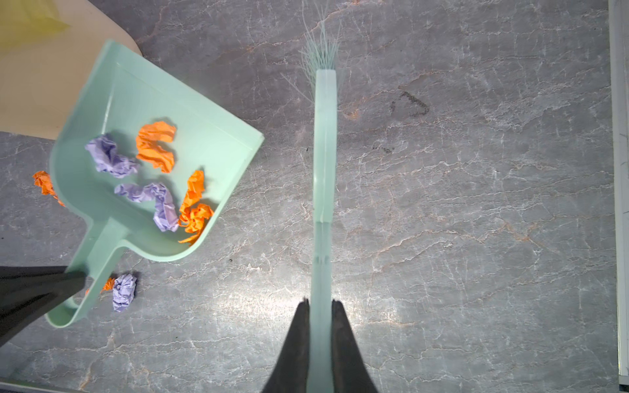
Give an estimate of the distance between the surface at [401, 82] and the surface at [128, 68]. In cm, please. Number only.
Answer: 29.7
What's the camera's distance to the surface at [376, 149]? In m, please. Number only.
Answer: 0.298
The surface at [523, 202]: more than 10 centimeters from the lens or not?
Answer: Yep
